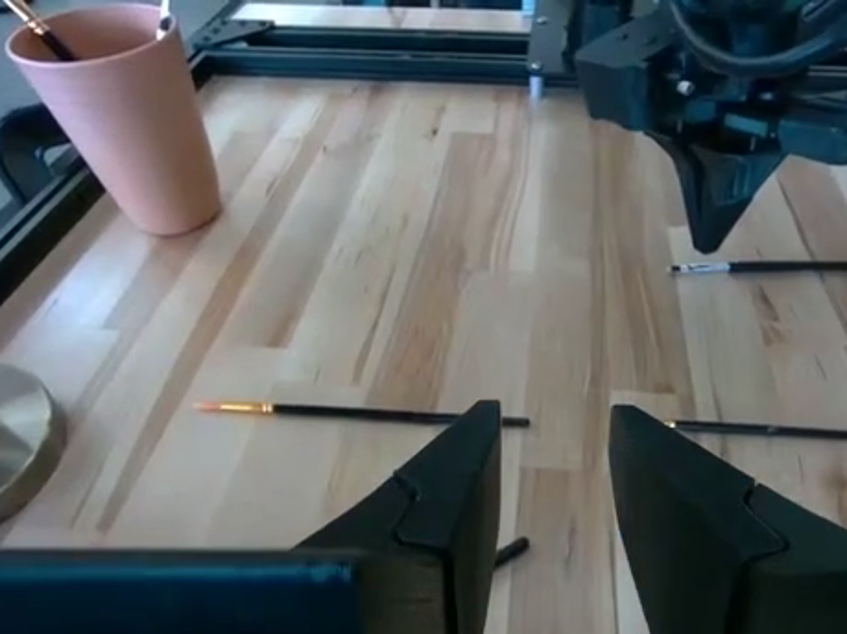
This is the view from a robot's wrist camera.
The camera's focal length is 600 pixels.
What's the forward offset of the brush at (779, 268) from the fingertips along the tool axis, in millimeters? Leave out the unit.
274
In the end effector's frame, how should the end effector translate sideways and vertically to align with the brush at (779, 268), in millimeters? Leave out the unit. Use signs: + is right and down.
(163, 33)
